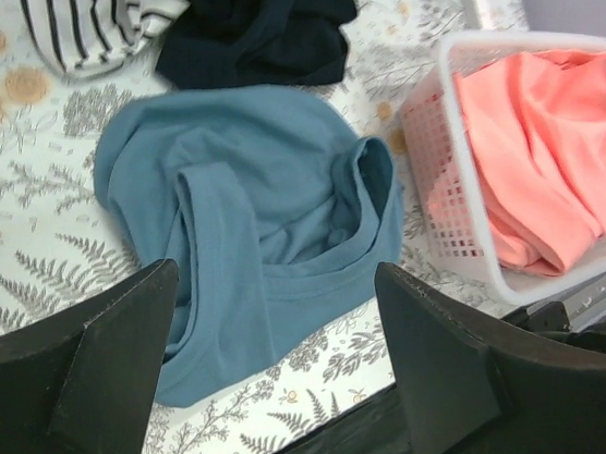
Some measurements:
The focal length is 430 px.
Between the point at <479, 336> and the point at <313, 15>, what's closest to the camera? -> The point at <479, 336>.
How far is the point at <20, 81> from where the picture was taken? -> 30.8 cm.
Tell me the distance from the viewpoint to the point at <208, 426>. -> 34.8 cm.
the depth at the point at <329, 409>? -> 40.5 cm.
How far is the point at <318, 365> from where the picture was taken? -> 40.6 cm.
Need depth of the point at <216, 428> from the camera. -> 35.1 cm.
